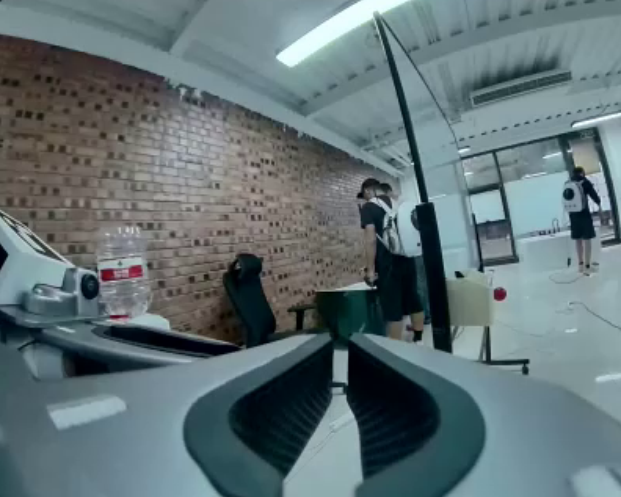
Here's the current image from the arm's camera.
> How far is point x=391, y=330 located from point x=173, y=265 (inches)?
57.2 in
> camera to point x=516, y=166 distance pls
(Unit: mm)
2962 mm
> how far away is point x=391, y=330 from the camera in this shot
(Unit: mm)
1562 mm
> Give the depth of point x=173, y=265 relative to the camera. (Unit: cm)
133.9 cm
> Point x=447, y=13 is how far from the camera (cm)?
112.4 cm
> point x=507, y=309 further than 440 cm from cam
nope
